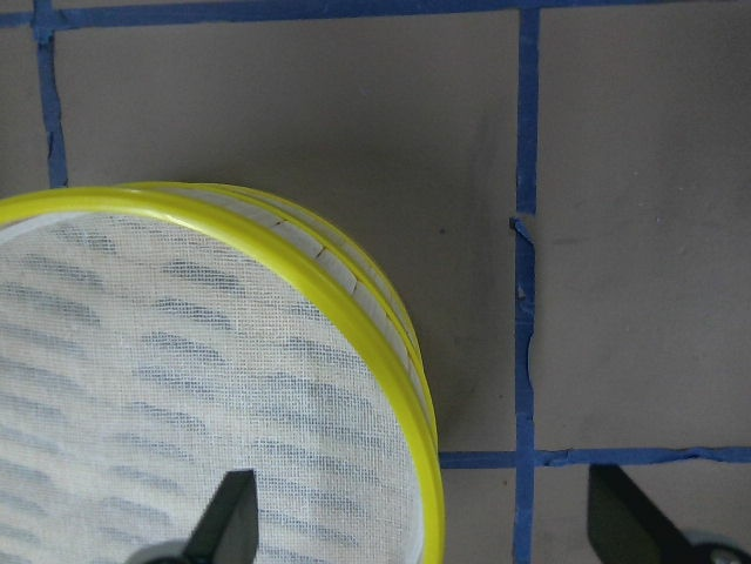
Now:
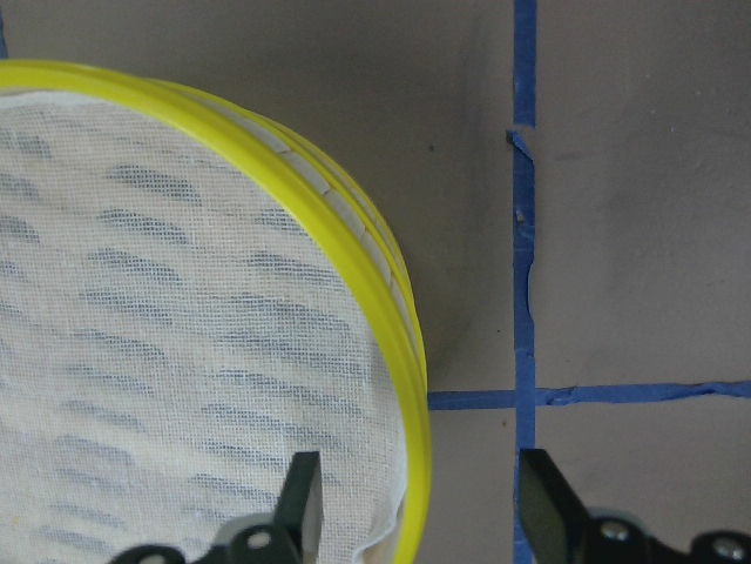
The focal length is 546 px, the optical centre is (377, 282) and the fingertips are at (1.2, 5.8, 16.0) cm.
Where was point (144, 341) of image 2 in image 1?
[188, 414]
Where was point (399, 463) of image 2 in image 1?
[414, 527]
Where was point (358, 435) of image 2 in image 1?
[376, 501]
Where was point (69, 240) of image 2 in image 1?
[127, 324]
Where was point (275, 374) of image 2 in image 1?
[303, 445]
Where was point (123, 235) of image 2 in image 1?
[175, 321]
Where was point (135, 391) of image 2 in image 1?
[177, 459]
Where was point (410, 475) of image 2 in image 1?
[426, 536]
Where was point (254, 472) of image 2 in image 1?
[280, 534]
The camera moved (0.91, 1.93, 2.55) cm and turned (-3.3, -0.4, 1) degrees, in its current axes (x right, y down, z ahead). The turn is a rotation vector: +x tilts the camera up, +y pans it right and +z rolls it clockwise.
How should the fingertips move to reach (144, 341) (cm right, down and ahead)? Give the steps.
Same point in image 1: (188, 414)
Lens distortion: small
With the camera's turn undone = (188, 414) rotated by (3.3, 0.4, -1) degrees = (197, 384)
Shift in x = 197 − 144 = 53 px
Pixels from centre = 197 − 377 = -180 px
Depth = (focal length × move right − pixels from centre × move ahead) / shift = (546 × 0.91 − (-180) × 2.55) / 53 = (496.86 − (-459)) / 53 = 955.86 / 53 = 18.0 cm
Right of the camera = (x − centre x) × depth / focal length = (144 − 377) × 18.0 / 546 = -7.7 cm
Down from the camera = (y − centre y) × depth / focal length = (341 − 282) × 18.0 / 546 = 1.9 cm
From the fingertips = (right, down, depth) − fingertips = (-7.7, 1.9, 18.0) − (1.2, 5.8, 16.0) = (-8.9, -3.9, 2.0) cm
Would the fingertips close on that exact spot? no
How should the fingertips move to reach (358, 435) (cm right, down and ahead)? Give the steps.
Same point in image 1: (376, 501)
Lens distortion: small
With the camera's turn undone = (376, 501) rotated by (3.3, 0.4, -1) degrees = (383, 465)
Shift in y = 465 − 435 = 30 px
Pixels from centre = 465 − 282 = 183 px
Depth = (focal length × move down − pixels from centre × move ahead) / shift = (546 × 1.93 − 183 × 2.55) / 30 = (1053.78 − 466.65) / 30 = 587.13 / 30 = 19.6 cm
Right of the camera = (x − centre x) × depth / focal length = (358 − 377) × 19.6 / 546 = -0.7 cm
Down from the camera = (y − centre y) × depth / focal length = (435 − 282) × 19.6 / 546 = 5.5 cm
From the fingertips = (right, down, depth) − fingertips = (-0.7, 5.5, 19.6) − (1.2, 5.8, 16.0) = (-1.9, -0.3, 3.6) cm
Would the fingertips close on that exact spot? no
